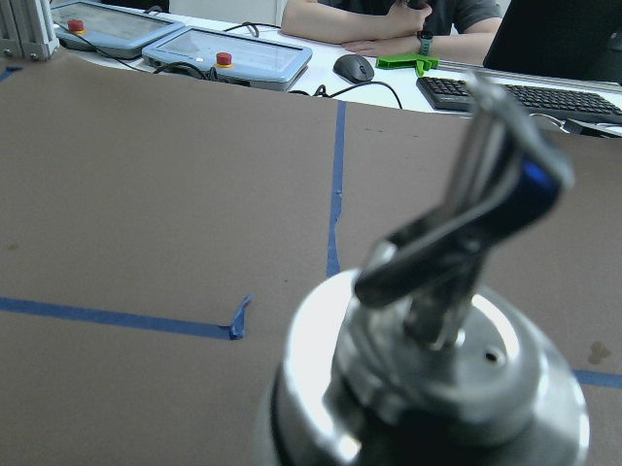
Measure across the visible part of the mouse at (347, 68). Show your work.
True span: about 8.4 cm
Endpoints: (333, 68), (372, 68)
Span in the image = 372 - 333 = 39 px
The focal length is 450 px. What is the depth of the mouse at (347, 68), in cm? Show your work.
Distance from the camera = focal length * true span / span in the image = 450 * 8.4 / 39 = 96.9 cm
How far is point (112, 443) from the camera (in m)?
0.219
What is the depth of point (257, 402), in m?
0.246
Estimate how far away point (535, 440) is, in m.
0.122
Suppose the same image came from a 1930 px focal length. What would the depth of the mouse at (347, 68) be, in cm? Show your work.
Distance from the camera = focal length * true span / span in the image = 1930 * 8.4 / 39 = 415.7 cm
